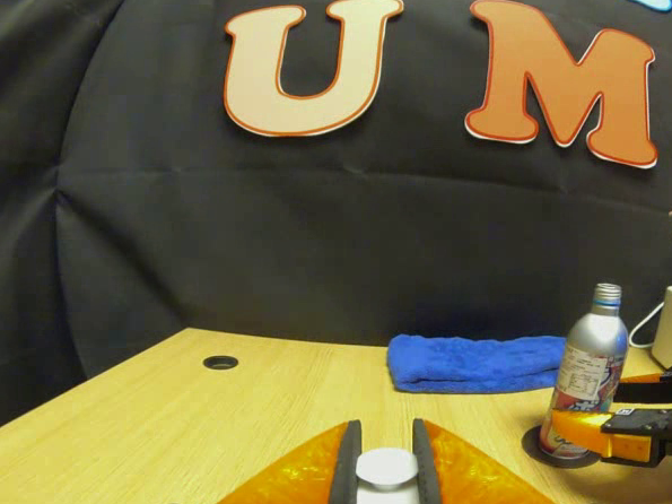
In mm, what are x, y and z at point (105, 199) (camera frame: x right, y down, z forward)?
(-441, -119, 582)

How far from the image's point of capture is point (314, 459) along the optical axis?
0.350 feet

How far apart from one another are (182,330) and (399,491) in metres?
0.637

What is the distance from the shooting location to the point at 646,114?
1.316 ft

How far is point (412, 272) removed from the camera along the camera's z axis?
57.6 cm

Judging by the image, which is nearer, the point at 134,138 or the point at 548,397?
the point at 548,397

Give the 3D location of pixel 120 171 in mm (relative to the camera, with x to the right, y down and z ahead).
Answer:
(-406, -175, 574)

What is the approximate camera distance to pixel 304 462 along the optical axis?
0.105m

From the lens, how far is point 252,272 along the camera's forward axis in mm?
604

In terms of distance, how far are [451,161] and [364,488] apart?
52.9 cm

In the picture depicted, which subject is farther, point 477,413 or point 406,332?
point 406,332

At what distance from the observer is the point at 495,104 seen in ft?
1.609

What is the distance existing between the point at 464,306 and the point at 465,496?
0.522 metres

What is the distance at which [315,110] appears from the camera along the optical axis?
0.541 m

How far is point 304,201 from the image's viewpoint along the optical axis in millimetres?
572

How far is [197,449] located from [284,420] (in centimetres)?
10.6

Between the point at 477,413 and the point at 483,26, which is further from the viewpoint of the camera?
the point at 483,26

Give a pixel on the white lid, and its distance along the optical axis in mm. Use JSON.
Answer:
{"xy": [386, 498], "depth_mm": 88}
